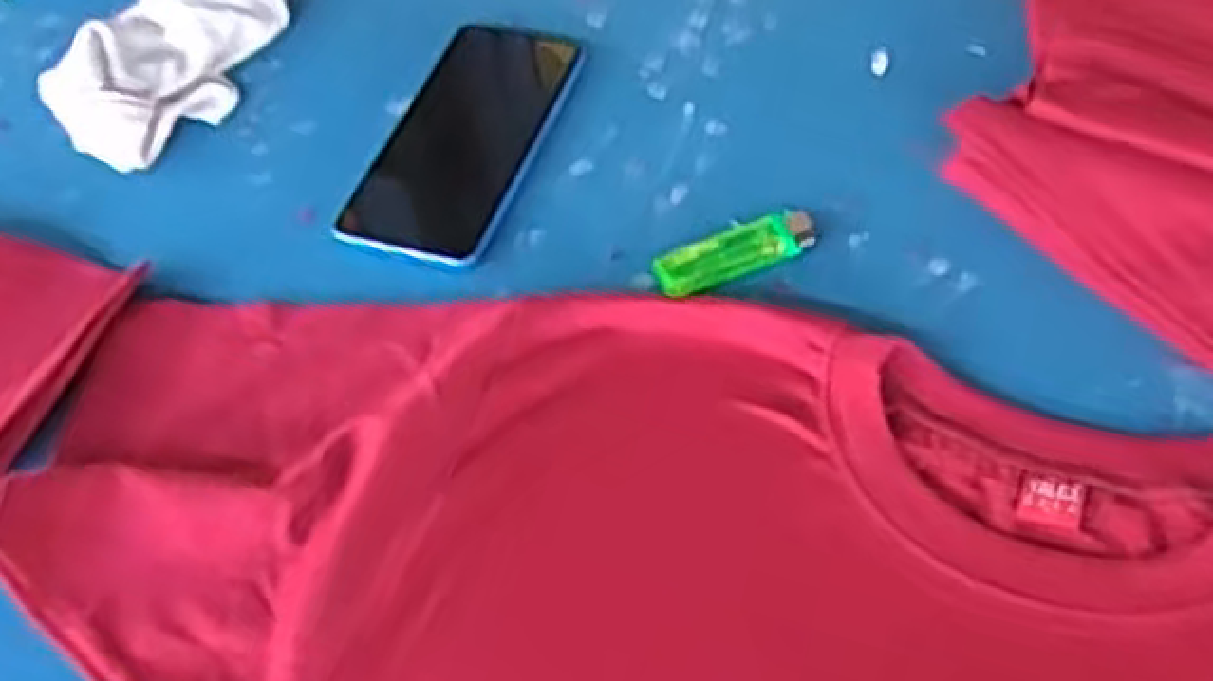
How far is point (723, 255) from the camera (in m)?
0.64
